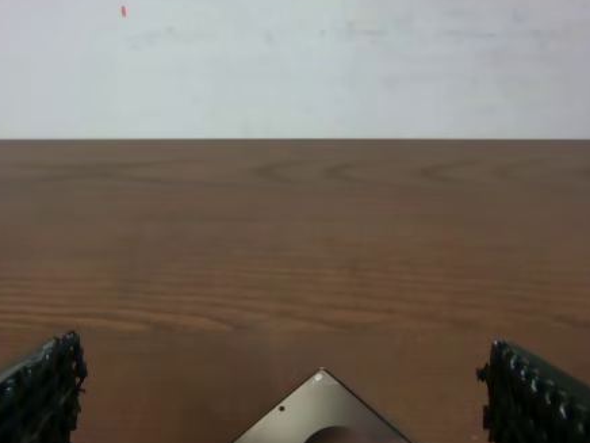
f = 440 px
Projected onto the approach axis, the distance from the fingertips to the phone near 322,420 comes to 4 inches.
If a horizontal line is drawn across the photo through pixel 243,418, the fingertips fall above it.
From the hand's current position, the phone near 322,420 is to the right.
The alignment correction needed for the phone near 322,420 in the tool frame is 1 inch right and 6 inches down.
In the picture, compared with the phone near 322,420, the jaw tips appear higher.
